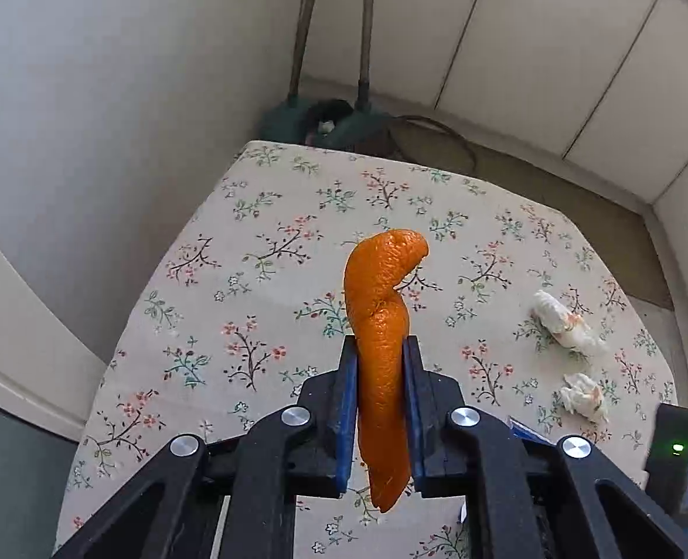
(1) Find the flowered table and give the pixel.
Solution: (266, 287)
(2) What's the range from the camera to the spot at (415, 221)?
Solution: Its depth is about 35.7 cm.
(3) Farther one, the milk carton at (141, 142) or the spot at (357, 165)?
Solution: I can't tell, because I don't see any milk carton.
